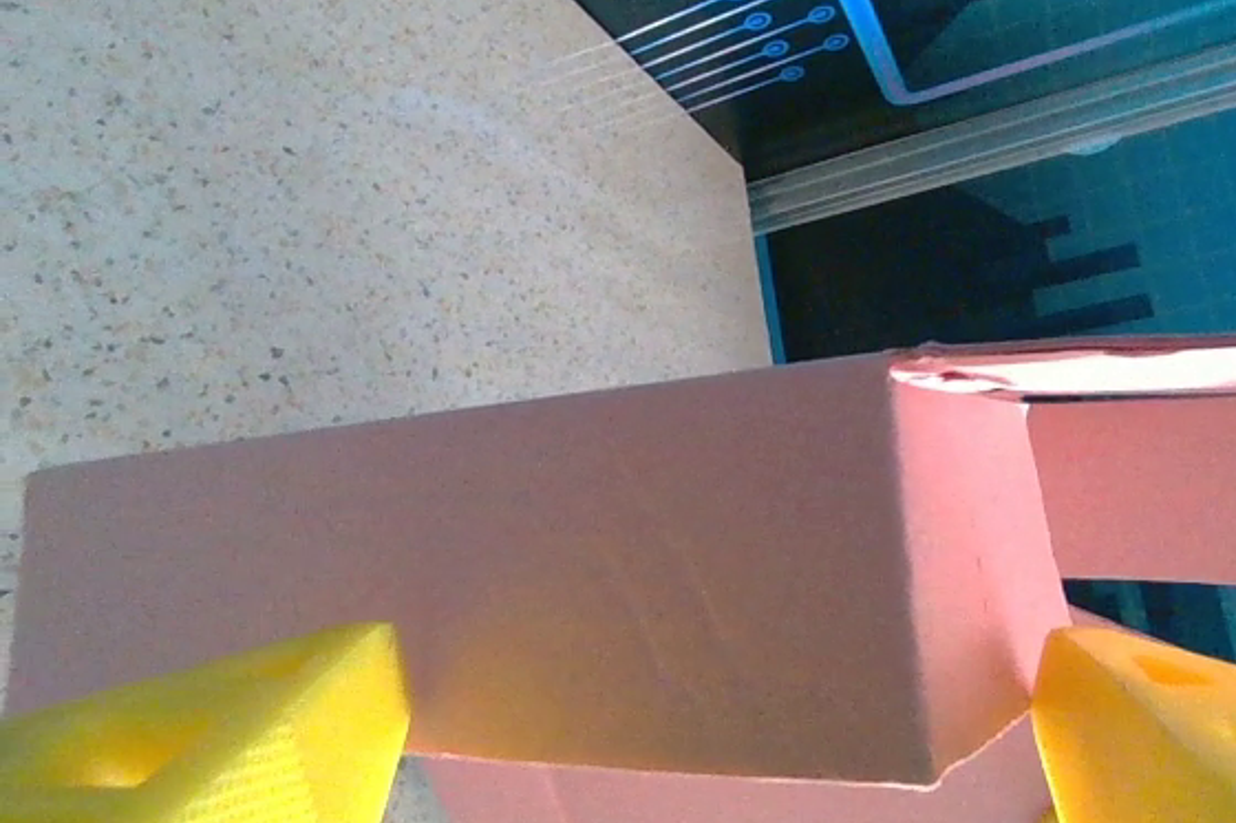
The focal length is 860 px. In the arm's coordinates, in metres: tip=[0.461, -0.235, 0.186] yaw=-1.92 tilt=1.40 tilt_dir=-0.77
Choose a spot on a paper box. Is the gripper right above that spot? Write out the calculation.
Paper box: pixel (665, 579)
Spot straight below the gripper: (717, 669)
Offset right in the image ≈ -0.014 m
Offset up in the image ≈ 0.004 m
Image right, in the arm's axes = (cos(yaw), sin(yaw)) = (cos(-1.92), sin(-1.92)) = (-0.342, -0.940)
Image up, in the arm's axes = (-sin(yaw), cos(yaw)) = (0.940, -0.342)
Move = offset right × image right + offset up × image up = -0.014 × (-0.342, -0.940) + 0.004 × (0.940, -0.342) = (0.009, 0.012) m
Goal = tip + move = (0.461, -0.235) + (0.009, 0.012) = (0.470, -0.223) m
Length of the move = √(0.009² + 0.012²) = 0.015 m
Lined up (within 0.02 m)? 0.015 < 0.02, so yes
